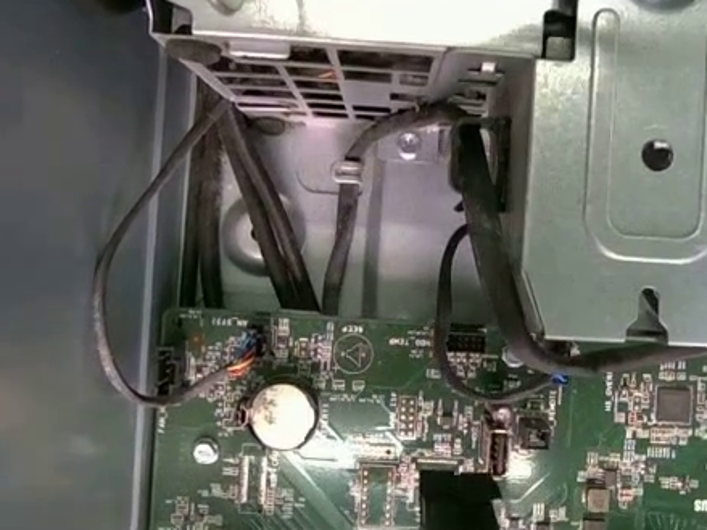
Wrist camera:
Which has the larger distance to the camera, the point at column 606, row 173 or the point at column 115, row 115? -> point at column 115, row 115
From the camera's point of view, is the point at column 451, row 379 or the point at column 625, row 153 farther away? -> point at column 451, row 379
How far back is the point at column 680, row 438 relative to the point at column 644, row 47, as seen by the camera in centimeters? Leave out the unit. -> 8.5
